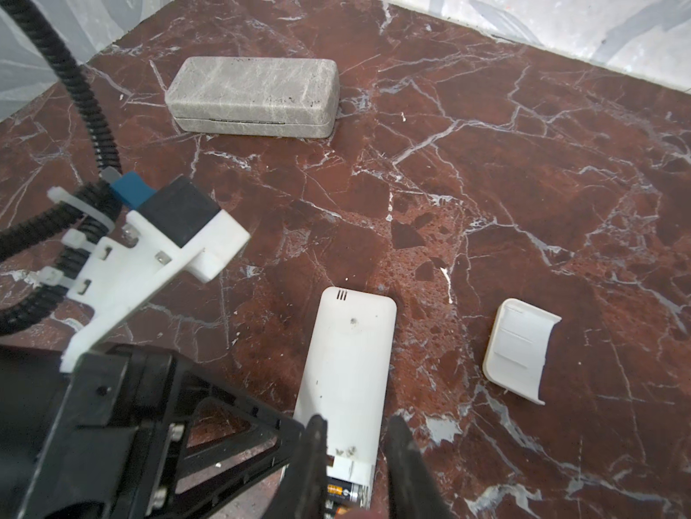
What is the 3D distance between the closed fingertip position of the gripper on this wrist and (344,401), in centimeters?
8.9

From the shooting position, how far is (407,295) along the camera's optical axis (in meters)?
0.218

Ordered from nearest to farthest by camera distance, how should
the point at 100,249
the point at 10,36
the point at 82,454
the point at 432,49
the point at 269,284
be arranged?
the point at 82,454 < the point at 100,249 < the point at 269,284 < the point at 432,49 < the point at 10,36

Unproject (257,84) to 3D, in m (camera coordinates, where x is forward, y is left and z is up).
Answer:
(0.279, 0.082, 0.155)

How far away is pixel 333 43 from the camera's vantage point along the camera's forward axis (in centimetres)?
35.3

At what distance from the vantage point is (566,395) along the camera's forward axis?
0.181 m

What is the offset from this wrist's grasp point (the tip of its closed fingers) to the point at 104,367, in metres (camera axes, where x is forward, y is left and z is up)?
(0.003, 0.080, 0.018)

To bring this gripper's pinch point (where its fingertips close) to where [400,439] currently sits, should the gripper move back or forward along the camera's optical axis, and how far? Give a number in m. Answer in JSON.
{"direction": "back", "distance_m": 0.020}

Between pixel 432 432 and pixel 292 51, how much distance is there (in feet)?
1.295

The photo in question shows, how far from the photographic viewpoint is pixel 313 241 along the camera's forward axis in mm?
244

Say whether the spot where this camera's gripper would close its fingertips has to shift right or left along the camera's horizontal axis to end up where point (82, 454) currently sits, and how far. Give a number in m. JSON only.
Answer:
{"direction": "left", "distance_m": 0.082}

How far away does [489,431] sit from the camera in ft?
0.583

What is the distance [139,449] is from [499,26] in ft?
1.621

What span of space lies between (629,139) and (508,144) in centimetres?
10.5

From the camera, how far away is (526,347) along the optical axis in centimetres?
19.1

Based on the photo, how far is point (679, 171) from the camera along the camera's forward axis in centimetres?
23.8

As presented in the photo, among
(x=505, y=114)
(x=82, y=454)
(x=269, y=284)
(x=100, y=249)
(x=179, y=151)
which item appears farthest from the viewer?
(x=179, y=151)

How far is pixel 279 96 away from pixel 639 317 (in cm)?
32.6

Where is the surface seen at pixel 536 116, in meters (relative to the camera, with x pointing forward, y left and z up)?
(0.277, -0.185, 0.128)

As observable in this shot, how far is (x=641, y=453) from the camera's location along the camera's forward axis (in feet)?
0.543

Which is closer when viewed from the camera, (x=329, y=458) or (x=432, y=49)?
(x=329, y=458)

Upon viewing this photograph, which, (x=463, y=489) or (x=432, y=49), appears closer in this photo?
(x=463, y=489)

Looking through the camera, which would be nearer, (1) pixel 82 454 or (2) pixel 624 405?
(1) pixel 82 454

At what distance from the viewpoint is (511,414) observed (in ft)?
0.590

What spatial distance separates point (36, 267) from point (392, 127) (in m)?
0.341

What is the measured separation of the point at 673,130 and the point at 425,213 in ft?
0.789

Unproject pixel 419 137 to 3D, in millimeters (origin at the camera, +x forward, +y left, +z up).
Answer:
(280, -72, 110)
